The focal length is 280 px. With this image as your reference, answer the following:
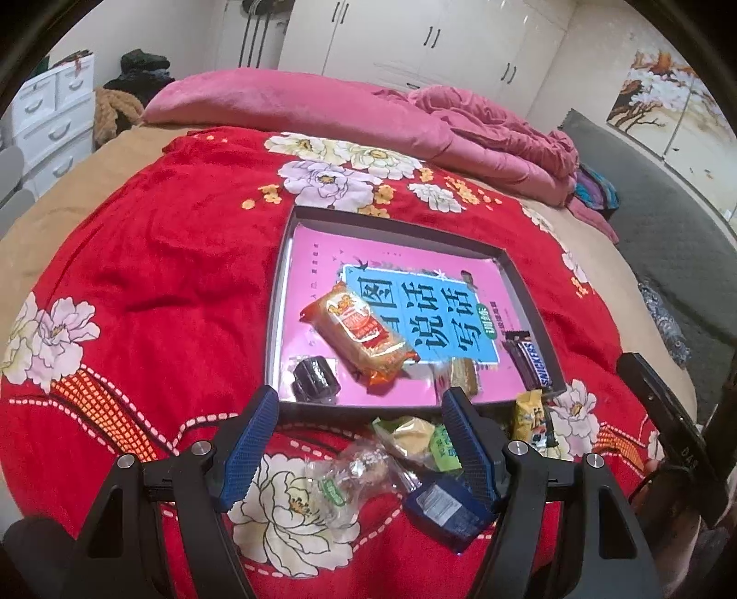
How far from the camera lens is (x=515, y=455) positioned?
69mm

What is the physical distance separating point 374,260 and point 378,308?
0.07 meters

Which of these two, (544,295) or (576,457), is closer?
(576,457)

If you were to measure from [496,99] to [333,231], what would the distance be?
286.1cm

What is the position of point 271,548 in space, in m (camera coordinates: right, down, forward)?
(-0.057, 0.145, 0.127)

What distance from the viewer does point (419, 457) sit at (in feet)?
0.59

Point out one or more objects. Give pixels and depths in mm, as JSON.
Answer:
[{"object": "green-and-yellow pack", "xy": [415, 436], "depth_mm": 185}, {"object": "orange packet", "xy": [359, 334], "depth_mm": 228}, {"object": "dark round sweet", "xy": [316, 376], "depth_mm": 197}, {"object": "red blanket", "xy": [152, 258], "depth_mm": 233}, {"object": "blue packet", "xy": [440, 505], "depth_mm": 162}, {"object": "small wafer", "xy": [463, 376], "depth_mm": 228}]

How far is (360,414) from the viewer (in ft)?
0.63

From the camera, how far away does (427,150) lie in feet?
1.97

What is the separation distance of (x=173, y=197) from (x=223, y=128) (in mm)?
277

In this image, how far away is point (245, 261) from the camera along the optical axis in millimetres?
265

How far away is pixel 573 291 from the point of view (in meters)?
0.42

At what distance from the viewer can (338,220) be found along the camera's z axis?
1.071 feet

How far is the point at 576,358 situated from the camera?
0.34 metres

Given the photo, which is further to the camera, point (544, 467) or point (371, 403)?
point (371, 403)

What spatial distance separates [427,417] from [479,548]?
0.13 meters

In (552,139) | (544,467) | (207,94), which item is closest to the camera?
(544,467)

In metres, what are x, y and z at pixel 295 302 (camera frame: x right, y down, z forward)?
(-0.063, -0.013, 0.259)
